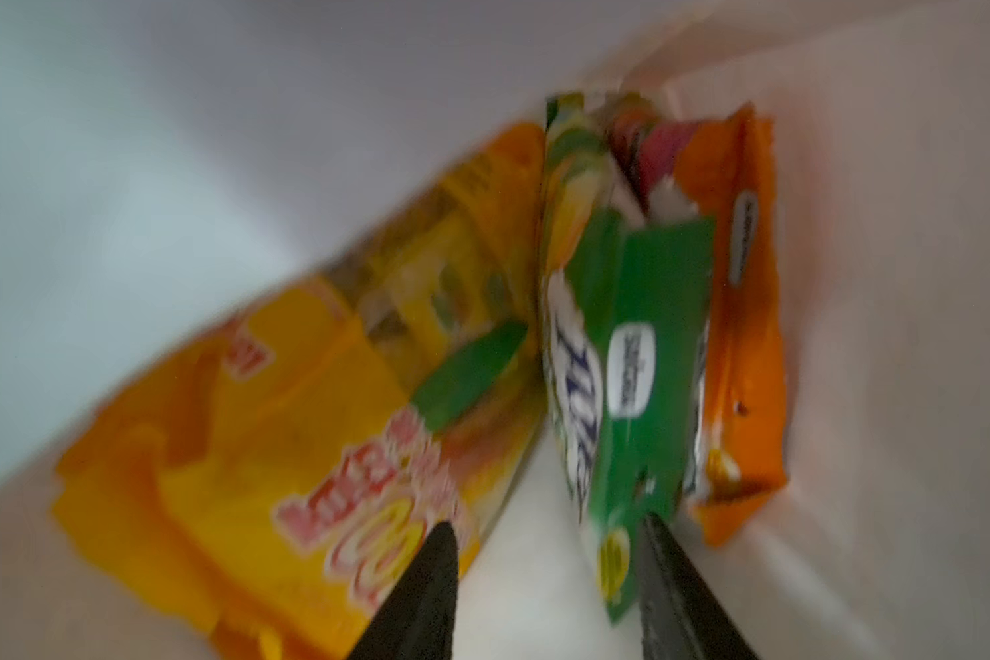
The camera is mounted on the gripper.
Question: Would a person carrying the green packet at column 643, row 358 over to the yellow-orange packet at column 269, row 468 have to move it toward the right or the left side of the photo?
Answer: Left.

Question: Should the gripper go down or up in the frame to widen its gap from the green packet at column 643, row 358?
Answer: Down.

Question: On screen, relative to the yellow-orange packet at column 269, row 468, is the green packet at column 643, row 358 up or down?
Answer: Up.

